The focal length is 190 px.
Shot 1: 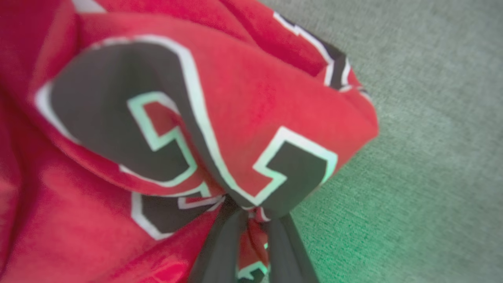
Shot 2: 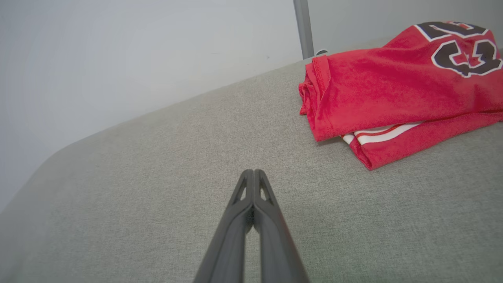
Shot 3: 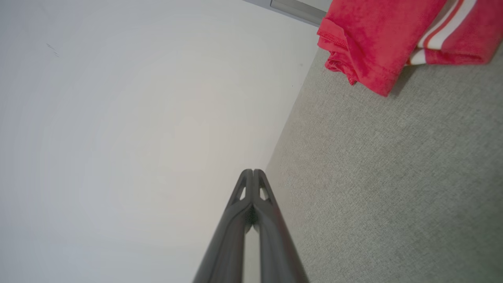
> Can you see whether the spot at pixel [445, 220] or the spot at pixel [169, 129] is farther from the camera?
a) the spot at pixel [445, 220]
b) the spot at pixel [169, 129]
b
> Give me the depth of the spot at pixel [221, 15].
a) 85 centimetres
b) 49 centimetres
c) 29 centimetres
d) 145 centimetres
b
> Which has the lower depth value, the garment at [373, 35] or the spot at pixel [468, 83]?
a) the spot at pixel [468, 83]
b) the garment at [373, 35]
a
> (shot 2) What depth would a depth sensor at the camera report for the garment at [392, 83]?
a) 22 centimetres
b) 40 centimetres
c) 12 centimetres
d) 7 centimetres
a
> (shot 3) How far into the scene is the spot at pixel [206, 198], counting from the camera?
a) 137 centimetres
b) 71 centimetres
b
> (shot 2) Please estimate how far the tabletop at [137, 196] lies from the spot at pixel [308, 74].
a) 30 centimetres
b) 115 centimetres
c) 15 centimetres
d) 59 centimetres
a
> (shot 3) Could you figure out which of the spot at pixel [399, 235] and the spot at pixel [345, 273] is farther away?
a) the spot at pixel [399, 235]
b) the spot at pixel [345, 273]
b
